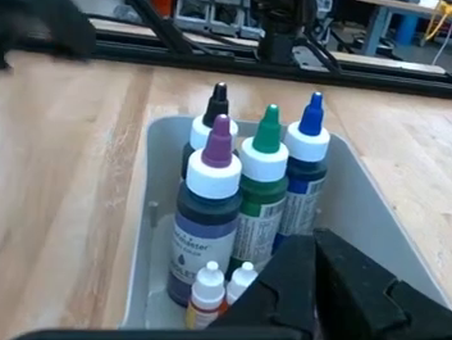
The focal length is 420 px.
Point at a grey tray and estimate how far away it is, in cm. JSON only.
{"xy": [354, 211], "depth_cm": 27.3}
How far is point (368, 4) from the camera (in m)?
2.417
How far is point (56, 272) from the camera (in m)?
0.255
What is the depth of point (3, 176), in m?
0.322
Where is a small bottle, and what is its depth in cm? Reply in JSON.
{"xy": [202, 312], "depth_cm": 22.1}
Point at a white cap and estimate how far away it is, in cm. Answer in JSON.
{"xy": [305, 145], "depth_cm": 25.4}
